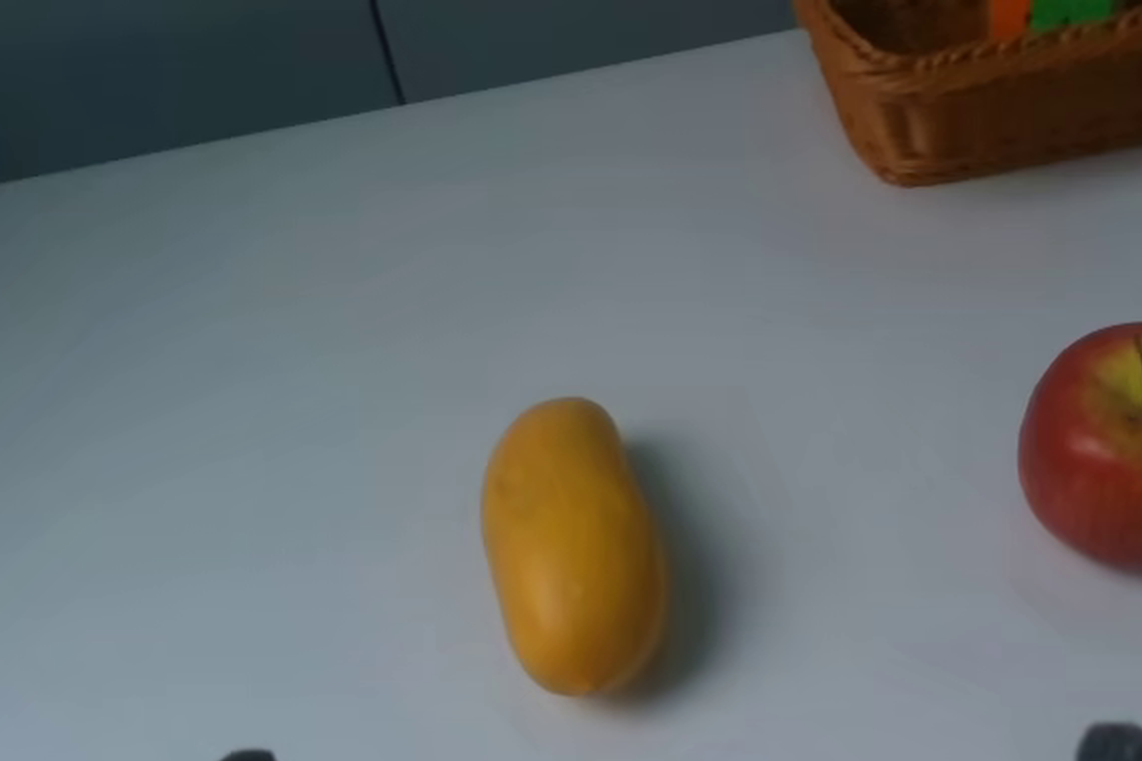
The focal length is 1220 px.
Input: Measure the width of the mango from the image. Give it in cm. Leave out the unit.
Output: 5.8
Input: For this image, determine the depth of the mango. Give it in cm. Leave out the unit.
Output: 40.2
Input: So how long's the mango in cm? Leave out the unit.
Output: 11.1
